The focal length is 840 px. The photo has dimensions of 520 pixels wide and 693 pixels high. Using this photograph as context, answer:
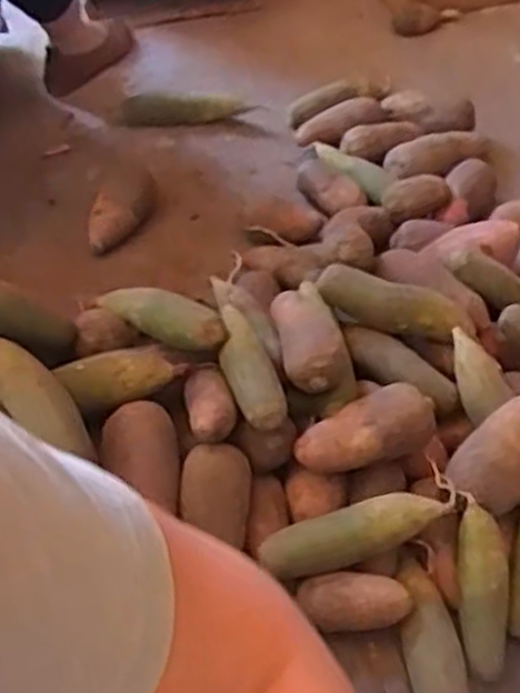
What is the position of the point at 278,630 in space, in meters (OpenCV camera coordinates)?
(0.006, 0.099, 0.286)

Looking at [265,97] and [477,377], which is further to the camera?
[265,97]

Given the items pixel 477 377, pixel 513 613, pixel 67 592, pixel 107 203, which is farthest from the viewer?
pixel 107 203

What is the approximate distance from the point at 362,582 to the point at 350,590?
0.016 m

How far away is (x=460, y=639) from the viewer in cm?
85.7

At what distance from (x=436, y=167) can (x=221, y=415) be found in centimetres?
65.8

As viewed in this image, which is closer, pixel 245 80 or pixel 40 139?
pixel 40 139

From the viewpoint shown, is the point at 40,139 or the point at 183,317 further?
the point at 40,139

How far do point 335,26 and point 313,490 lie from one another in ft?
3.422

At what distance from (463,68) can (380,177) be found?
0.412 metres

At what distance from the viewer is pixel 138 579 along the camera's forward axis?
244 mm

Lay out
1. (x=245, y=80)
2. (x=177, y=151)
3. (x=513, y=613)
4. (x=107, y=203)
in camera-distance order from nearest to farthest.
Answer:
1. (x=513, y=613)
2. (x=107, y=203)
3. (x=177, y=151)
4. (x=245, y=80)

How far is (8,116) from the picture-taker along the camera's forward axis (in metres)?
1.337

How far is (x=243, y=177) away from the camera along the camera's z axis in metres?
1.339

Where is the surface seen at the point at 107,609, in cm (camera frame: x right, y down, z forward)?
(-4.3, 7.4, 23.4)

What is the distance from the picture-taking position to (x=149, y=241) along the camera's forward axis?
1.254 meters

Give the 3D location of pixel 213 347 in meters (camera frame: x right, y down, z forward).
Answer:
(-0.051, 0.001, 0.925)

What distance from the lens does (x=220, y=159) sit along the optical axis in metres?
1.387

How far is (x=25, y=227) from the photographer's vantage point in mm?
1240

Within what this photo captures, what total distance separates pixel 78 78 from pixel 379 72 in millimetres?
548

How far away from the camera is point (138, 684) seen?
0.245m

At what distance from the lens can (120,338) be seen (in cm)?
98.6

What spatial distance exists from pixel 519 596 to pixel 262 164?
0.807 meters
